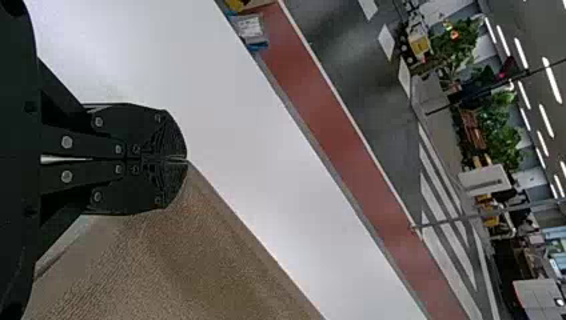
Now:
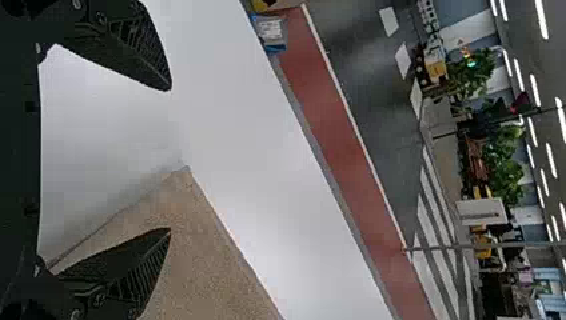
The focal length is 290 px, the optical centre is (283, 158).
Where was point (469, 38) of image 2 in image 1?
[449, 10]
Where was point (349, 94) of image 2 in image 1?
[337, 82]
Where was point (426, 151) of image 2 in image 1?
[421, 128]
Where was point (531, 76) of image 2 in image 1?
[516, 40]
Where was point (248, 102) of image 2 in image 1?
[235, 97]
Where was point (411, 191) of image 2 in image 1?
[412, 169]
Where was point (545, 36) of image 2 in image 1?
out of view
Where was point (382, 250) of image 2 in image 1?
[391, 231]
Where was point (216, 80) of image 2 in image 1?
[201, 80]
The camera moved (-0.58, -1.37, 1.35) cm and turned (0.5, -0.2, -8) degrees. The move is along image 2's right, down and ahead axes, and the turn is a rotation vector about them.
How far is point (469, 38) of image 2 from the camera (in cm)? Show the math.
Match in image 1: (449, 10)
Lens distortion: small
Without the rotation = (449, 10) rotated by (-0.5, 0.2, 8) degrees = (468, 37)
Disparity in x = 468 - 469 = -1 px, too small to triangulate
Depth ~ 1223.3 cm
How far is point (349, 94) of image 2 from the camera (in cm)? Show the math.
Match in image 1: (337, 82)
Lens distortion: small
Without the rotation = (337, 82) rotated by (-0.5, 0.2, 8) degrees = (348, 93)
Disparity in x = 348 - 349 = -1 px, too small to triangulate
Depth ~ 317.0 cm
